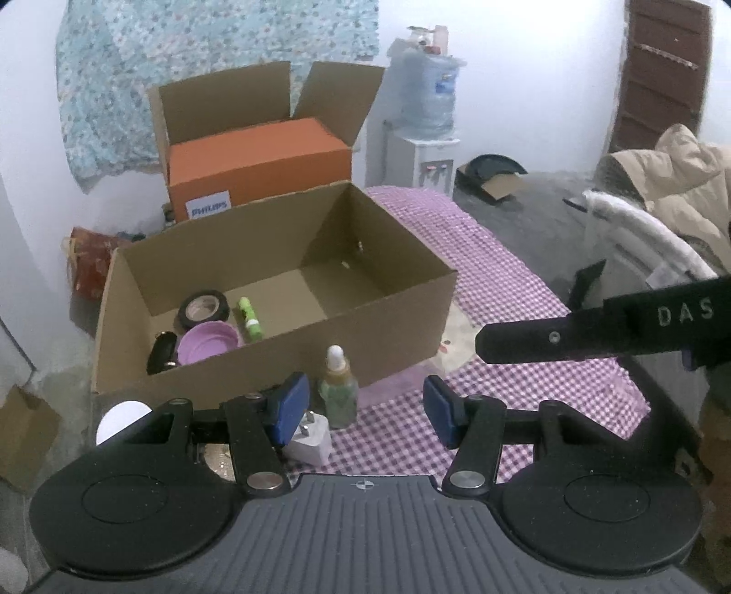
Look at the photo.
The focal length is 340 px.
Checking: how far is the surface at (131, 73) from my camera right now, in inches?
I'd estimate 33.6 in.
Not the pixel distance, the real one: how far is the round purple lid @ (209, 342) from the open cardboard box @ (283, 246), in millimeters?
159 mm
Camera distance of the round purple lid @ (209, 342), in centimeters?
About 35.5 cm.
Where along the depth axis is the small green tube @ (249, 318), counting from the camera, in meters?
0.379 m, roughly.
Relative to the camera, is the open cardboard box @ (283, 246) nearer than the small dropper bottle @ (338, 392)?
no
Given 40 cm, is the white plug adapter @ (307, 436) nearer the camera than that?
yes
